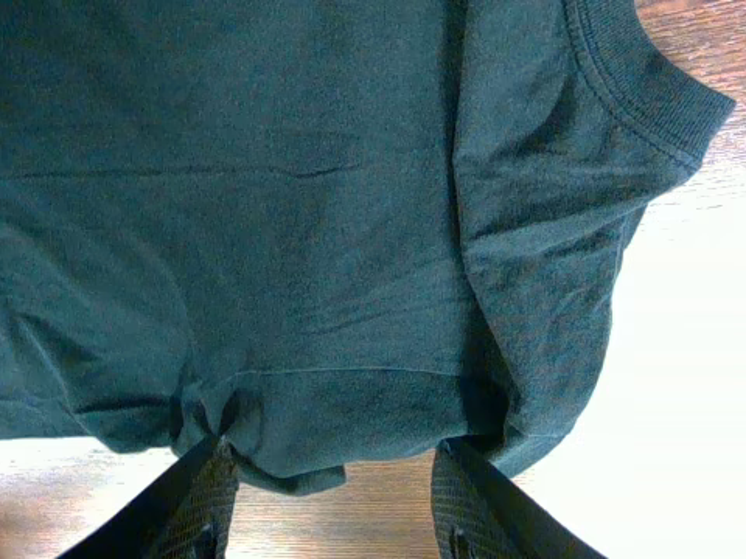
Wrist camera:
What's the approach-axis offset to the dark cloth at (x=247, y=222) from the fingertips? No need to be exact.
16 centimeters
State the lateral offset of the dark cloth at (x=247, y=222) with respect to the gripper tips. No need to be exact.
Left: 4 centimeters
